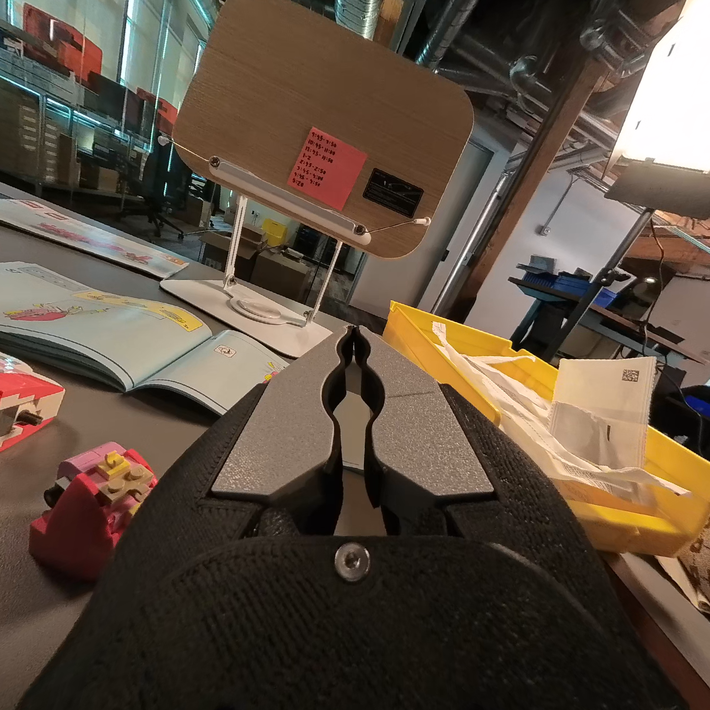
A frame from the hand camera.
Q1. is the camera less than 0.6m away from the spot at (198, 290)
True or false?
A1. True

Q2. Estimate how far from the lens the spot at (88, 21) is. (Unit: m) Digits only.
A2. 3.35

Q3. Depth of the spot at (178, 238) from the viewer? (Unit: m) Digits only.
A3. 3.63

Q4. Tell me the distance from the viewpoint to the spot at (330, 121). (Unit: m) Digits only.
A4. 0.37

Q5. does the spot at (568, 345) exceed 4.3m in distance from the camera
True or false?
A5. False

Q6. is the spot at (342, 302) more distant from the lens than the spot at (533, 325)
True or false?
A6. True

